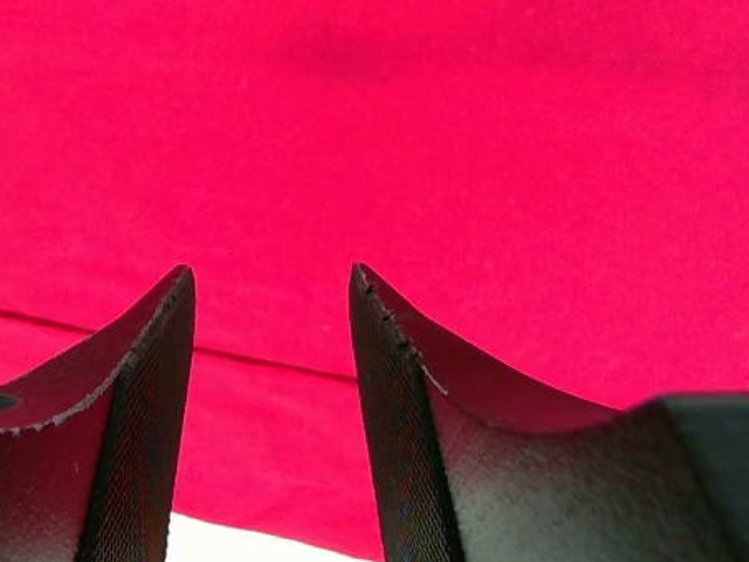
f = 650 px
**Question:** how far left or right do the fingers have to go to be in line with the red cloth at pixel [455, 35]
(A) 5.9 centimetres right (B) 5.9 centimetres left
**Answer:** (A) 5.9 centimetres right

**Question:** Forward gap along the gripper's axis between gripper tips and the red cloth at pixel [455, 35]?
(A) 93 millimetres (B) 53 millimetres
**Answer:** (A) 93 millimetres

